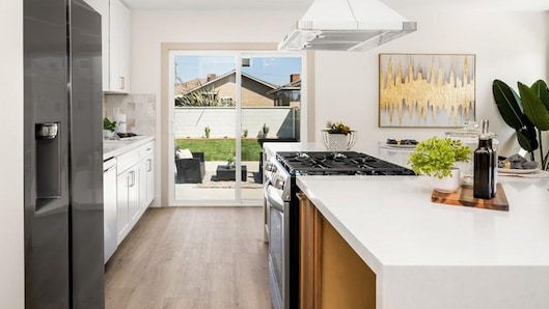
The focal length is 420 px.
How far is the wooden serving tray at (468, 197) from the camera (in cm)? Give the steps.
Opposite edges: (432, 190), (506, 198)
Actual span ≈ 25.0 cm
Span in the image = sqrt((506 - 432)^2 + (198 - 190)^2) = 74 px
Depth = focal length * actual span / span in the image = 420 * 25.0 / 74 = 141.9 cm
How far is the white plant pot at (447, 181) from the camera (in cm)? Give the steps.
Opposite edges: (429, 178), (460, 178)
Actual span ≈ 10.8 cm
Span in the image = 460 - 429 = 31 px
Depth = focal length * actual span / span in the image = 420 * 10.8 / 31 = 146.3 cm
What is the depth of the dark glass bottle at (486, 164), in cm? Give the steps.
Opposite edges: (484, 120), (484, 199)
Actual span ≈ 26.4 cm
Span in the image = 199 - 120 = 79 px
Depth = focal length * actual span / span in the image = 420 * 26.4 / 79 = 140.4 cm
